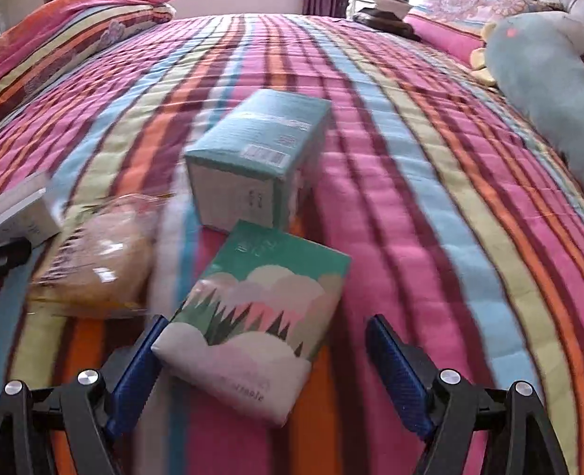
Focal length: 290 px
Operator: Which lies at a shorter distance from the camera: the surface at (112, 52) or the surface at (474, 36)?
Robot: Of the surface at (474, 36) and the surface at (112, 52), the one nearer the lens is the surface at (112, 52).
Operator: What distance separates the surface at (448, 125) from the camera?
Robot: The surface at (448, 125) lies at roughly 271 mm from the camera.
Operator: How far does the surface at (447, 65) sit from the surface at (112, 52)?
Robot: A string stretched from the surface at (112, 52) to the surface at (447, 65) would measure 801 mm.
Operator: how far away is the surface at (452, 318) from the camera in this shot
Robot: The camera is separated from the surface at (452, 318) by 123 mm.
Operator: Find the real distance, not the image one, between the surface at (452, 318) and the surface at (171, 397).
Robot: In the real scene, the surface at (452, 318) and the surface at (171, 397) are separated by 131 mm, point to point.
Operator: Can you tell how far the surface at (171, 397) is from the camera?
Robot: The depth of the surface at (171, 397) is 93 mm.
Operator: Please compare the surface at (456, 360) and the surface at (447, 65) and say which is nearer to the camera.
Robot: Between the surface at (447, 65) and the surface at (456, 360), the nearer to the camera turns out to be the surface at (456, 360).
